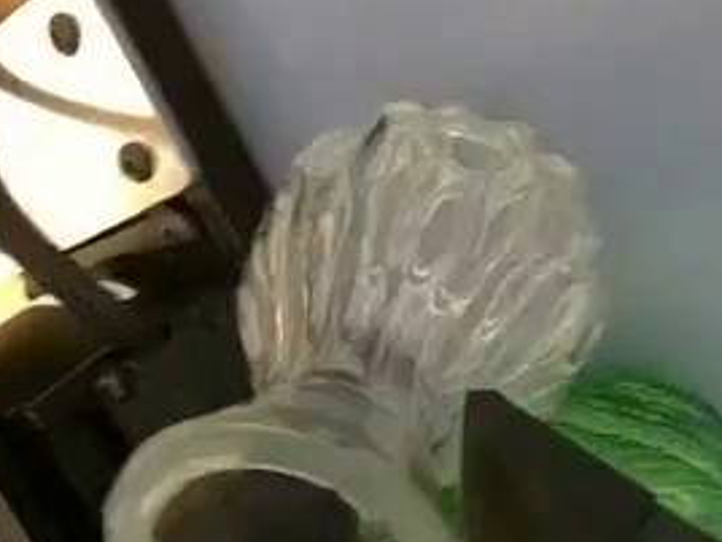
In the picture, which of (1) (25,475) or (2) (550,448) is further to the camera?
(1) (25,475)

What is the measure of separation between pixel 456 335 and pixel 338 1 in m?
0.084

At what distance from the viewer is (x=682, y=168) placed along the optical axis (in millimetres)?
159

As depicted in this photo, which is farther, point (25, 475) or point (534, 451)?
point (25, 475)

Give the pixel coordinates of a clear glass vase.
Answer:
(421,279)

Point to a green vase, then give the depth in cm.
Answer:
(664, 465), 16.9 cm

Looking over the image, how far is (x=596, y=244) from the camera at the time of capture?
17.3 centimetres

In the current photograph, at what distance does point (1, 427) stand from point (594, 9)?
0.128 metres

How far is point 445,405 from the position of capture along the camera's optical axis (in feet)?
0.380

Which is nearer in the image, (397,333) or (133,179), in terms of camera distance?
(397,333)

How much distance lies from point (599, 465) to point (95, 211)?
143mm

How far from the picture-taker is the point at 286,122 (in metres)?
0.190

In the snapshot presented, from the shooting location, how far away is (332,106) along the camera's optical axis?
183 mm

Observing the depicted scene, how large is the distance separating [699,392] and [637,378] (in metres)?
0.012

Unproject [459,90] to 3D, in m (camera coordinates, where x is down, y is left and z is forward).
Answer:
(-0.035, -0.019, 0.170)

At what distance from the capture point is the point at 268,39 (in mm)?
183

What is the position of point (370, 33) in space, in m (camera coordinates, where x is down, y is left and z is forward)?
(-0.047, -0.002, 0.173)

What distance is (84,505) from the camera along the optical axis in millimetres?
153

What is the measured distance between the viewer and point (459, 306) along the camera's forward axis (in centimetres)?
12.1
